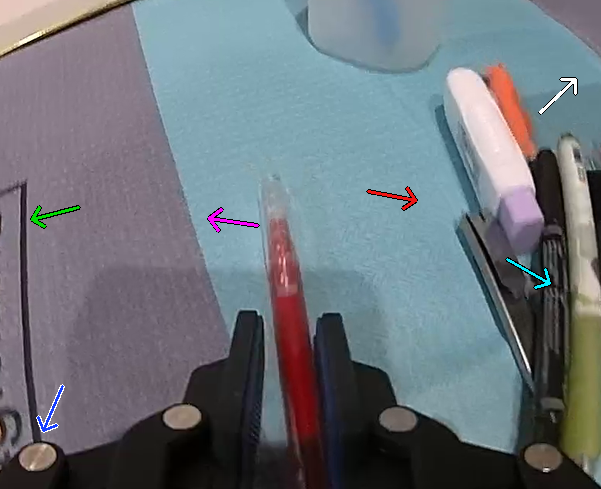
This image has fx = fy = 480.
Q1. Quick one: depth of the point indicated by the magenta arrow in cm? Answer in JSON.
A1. {"value_cm": 15.9}

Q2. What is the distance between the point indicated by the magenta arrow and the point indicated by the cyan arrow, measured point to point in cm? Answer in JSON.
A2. {"value_cm": 11.4}

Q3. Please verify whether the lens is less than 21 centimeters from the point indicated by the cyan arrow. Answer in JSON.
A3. {"value": true}

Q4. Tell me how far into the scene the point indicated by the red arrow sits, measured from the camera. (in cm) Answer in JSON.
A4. {"value_cm": 16.4}

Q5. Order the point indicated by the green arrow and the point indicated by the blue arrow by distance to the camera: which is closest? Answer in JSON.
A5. {"value": "point indicated by the blue arrow"}

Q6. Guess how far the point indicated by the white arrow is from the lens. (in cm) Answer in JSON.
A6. {"value_cm": 21.4}

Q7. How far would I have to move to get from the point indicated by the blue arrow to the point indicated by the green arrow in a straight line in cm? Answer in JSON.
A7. {"value_cm": 8.1}

